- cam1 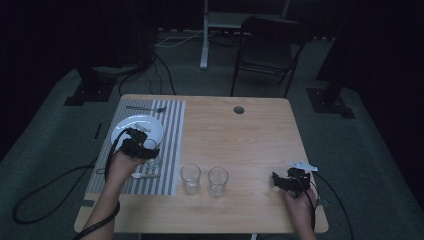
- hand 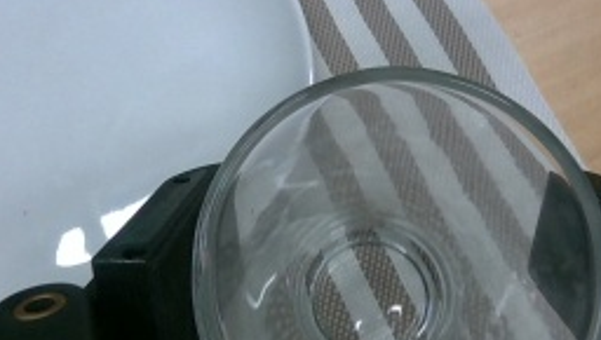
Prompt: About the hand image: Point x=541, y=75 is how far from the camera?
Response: 19.8 cm

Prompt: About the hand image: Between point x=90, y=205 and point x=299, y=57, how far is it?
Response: 9.6 cm

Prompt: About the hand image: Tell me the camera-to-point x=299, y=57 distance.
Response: 19.1 cm

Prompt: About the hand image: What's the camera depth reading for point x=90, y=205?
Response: 19.8 cm

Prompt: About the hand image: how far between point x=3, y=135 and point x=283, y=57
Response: 11.5 cm

